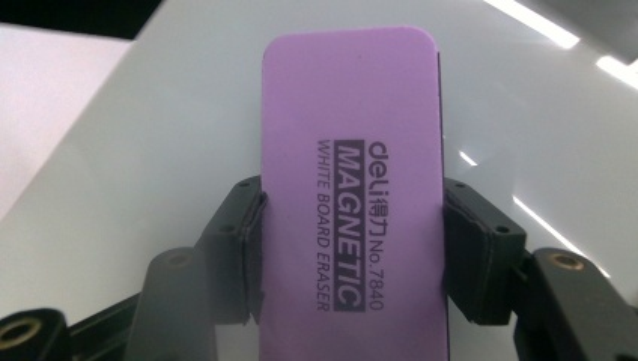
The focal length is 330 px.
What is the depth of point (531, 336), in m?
0.064
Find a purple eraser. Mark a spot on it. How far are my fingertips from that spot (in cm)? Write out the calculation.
Where the fingertips would meet: at (344, 205), depth ≈ 11.2 cm
Purple eraser: at (352, 309), depth ≈ 7.7 cm
Forward = object depth - fingertip depth = 7.7 - 11.2 = -3.5 cm
Right of the fingertips ≈ -0.1 cm
Down from the fingertips ≈ 2.2 cm
Total distance = sqrt(forward^2 + right^2 + down^2) = sqrt((-3.5)^2 + (-0.1)^2 + 2.2^2) = 4.1 cm
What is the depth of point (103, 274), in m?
0.160
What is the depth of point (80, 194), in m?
0.171
